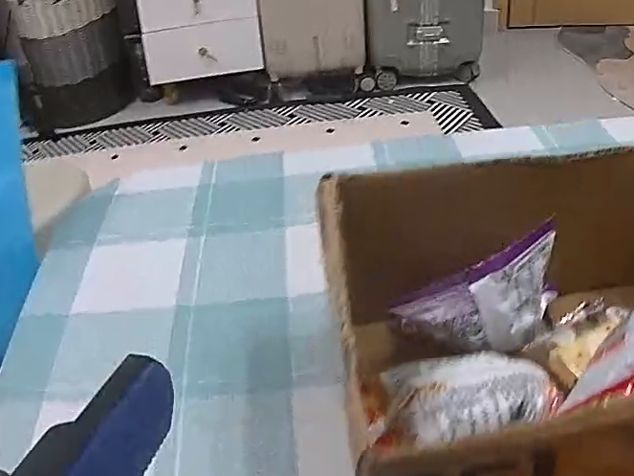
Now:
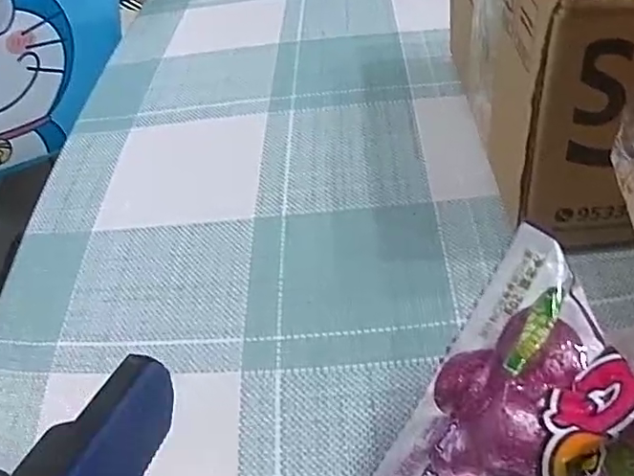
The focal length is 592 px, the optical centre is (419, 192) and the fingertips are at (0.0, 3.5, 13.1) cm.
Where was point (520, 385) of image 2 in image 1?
out of view
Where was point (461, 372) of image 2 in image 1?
out of view
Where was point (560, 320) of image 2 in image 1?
out of view
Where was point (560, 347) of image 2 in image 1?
out of view
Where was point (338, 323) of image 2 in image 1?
out of view
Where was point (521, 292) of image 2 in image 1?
out of view
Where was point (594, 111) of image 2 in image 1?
out of view
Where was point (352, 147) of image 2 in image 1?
[235, 448]
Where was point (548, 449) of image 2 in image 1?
out of view
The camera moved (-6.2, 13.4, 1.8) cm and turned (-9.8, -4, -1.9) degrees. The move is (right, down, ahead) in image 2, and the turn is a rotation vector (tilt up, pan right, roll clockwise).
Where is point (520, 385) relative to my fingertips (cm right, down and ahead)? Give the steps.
Match in image 1: out of view, so can't triangulate
Depth: about 18.5 cm
Right of the camera: about 3.3 cm
Down from the camera: about 6.4 cm
From the fingertips = (right, down, depth) - fingertips = (3.3, 6.4, 18.5) - (0.0, 3.5, 13.1) = (3.3, 2.9, 5.4) cm
If I closed now, would that point be between the fingertips? no
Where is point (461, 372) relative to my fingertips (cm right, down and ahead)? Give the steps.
Match in image 1: out of view, so can't triangulate
Depth: about 20.2 cm
Right of the camera: about 1.5 cm
Down from the camera: about 6.4 cm
From the fingertips = (right, down, depth) - fingertips = (1.5, 6.4, 20.2) - (0.0, 3.5, 13.1) = (1.5, 2.9, 7.1) cm
If I closed now, would that point be between the fingertips? no
